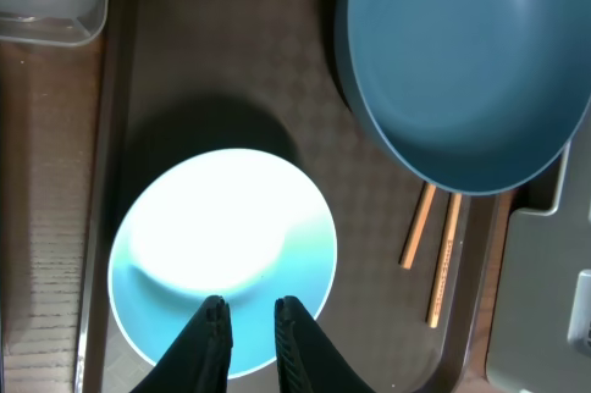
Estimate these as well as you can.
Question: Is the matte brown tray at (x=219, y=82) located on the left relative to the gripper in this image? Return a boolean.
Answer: true

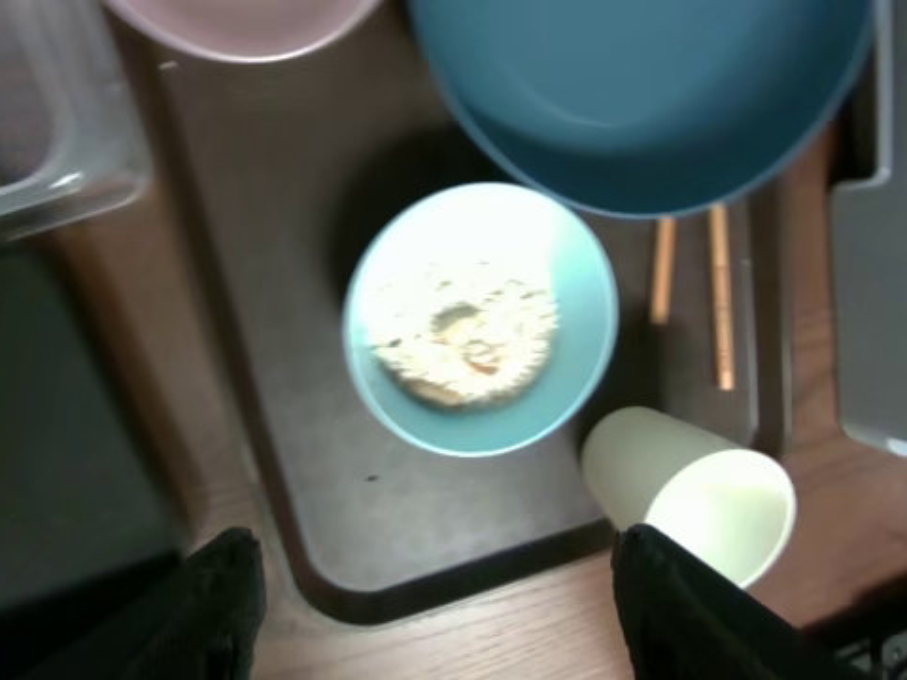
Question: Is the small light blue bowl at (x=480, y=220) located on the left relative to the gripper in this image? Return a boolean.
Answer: false

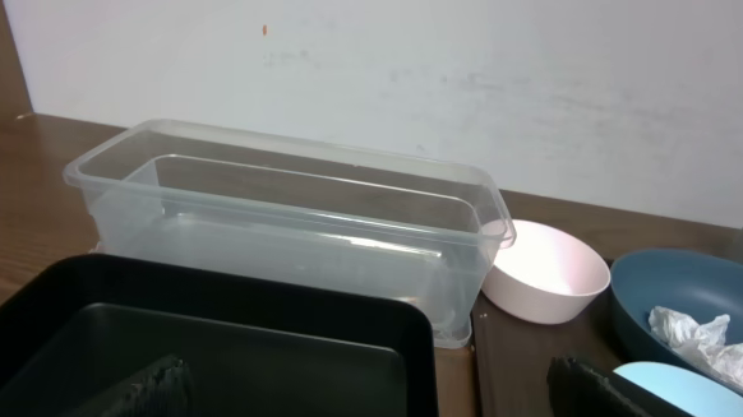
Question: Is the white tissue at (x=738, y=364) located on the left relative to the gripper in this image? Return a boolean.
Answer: false

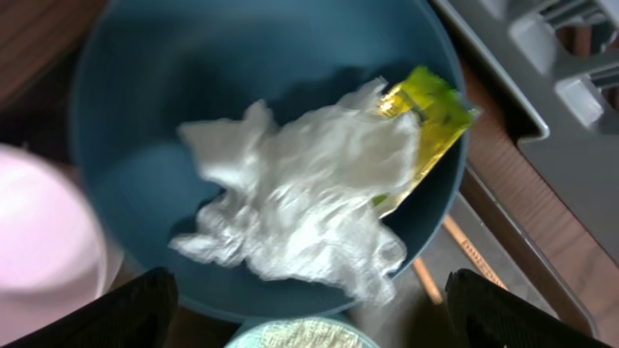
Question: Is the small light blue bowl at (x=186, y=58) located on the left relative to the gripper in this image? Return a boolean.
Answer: true

